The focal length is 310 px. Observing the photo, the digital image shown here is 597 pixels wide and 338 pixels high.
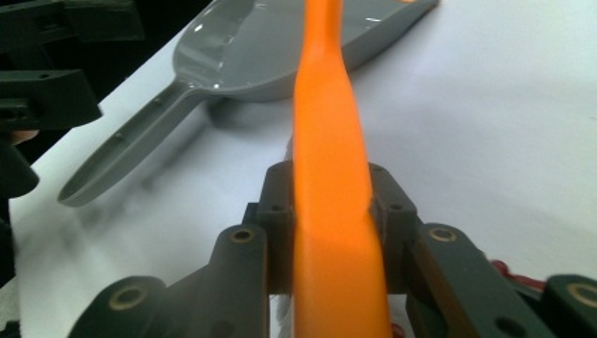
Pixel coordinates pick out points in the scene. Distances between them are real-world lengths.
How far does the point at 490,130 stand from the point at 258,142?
0.126 meters

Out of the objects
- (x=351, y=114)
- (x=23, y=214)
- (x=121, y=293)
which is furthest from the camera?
(x=23, y=214)

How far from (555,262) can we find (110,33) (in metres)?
0.247

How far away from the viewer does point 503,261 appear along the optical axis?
108 mm

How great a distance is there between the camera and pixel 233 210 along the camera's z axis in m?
0.174

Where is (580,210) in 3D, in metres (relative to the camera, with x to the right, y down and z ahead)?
(0.100, 0.015, 0.107)

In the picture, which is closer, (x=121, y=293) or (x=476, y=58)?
(x=121, y=293)

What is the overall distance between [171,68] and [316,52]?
0.865 ft

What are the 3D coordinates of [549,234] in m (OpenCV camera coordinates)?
(0.089, 0.023, 0.107)

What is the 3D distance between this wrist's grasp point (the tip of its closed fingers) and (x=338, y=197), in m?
0.035

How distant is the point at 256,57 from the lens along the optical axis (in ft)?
0.814

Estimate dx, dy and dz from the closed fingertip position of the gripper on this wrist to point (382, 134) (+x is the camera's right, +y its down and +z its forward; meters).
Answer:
(0.035, -0.024, 0.047)

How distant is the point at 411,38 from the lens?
0.188 meters

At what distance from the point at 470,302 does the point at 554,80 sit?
0.138 meters

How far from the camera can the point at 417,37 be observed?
0.187 m

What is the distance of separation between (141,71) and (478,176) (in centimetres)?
34.4

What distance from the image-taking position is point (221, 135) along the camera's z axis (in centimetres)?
21.5

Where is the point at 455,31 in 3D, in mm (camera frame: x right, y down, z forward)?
(92, -79, 176)

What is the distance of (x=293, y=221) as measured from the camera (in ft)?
0.251

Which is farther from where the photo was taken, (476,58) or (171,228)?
(171,228)

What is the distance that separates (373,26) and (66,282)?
0.819 ft

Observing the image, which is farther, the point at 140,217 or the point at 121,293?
the point at 140,217

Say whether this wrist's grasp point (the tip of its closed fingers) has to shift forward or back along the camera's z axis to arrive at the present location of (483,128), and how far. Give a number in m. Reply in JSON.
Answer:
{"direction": "forward", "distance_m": 0.025}

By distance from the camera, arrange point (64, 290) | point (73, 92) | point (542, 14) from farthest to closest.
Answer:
point (64, 290), point (542, 14), point (73, 92)

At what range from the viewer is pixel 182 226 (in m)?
0.183

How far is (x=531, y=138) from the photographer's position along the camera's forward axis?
0.127m

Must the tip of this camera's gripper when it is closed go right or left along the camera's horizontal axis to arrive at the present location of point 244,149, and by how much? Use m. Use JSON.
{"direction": "left", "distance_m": 0.043}
